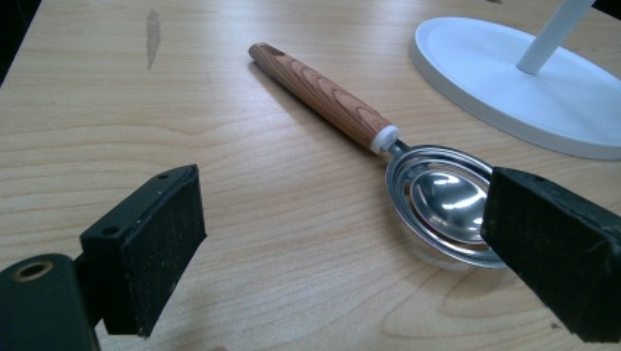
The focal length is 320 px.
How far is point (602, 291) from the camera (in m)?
0.061
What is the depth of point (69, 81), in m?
0.177
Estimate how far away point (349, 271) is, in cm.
12.9
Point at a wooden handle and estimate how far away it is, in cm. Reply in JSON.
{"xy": [330, 100], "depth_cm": 18.3}
